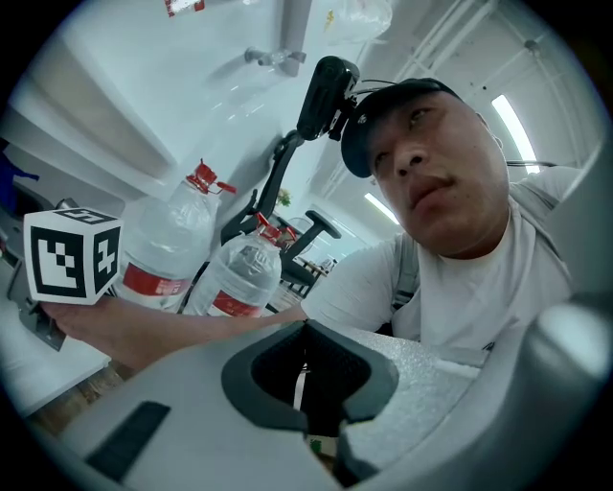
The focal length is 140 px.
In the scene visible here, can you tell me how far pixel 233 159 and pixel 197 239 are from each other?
21.71 inches

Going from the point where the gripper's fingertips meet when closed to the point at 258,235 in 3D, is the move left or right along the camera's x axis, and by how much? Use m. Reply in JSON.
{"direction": "left", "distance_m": 0.183}

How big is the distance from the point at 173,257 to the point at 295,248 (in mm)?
549

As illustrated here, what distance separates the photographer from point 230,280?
411 mm

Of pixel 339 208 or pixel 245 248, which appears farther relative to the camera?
pixel 339 208

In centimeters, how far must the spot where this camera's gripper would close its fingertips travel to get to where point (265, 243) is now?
42.3

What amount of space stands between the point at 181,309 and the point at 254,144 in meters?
0.876

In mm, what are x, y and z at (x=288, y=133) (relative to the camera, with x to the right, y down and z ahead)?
(-115, -777, 883)

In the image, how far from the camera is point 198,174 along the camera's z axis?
30.6cm

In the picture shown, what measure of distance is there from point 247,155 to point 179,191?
2.033 feet

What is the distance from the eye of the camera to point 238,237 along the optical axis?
18.37 inches

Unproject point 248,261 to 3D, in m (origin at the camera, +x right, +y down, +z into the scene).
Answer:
(-0.177, 0.059, 0.432)

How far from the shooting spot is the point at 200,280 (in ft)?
1.405

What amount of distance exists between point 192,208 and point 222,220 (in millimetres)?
695

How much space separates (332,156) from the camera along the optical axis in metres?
3.090

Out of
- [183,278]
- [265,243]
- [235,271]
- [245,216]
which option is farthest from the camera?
[245,216]

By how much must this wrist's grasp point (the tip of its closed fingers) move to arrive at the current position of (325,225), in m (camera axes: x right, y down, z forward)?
(0.101, -0.144, 0.658)

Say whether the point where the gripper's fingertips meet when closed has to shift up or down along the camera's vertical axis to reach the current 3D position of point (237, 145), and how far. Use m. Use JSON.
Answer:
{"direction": "up", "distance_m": 0.533}

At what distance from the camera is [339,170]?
3387 mm

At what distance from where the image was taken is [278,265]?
52.6 cm

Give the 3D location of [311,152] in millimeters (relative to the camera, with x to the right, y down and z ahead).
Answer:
(100, -1320, 1921)

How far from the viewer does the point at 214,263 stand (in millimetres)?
438

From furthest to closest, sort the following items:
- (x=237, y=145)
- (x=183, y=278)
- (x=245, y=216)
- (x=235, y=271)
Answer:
(x=245, y=216) → (x=237, y=145) → (x=235, y=271) → (x=183, y=278)

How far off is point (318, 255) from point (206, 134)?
14.548 ft

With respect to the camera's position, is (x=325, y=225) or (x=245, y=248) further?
(x=325, y=225)

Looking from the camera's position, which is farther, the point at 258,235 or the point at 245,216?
the point at 245,216

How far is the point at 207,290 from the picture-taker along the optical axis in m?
0.402
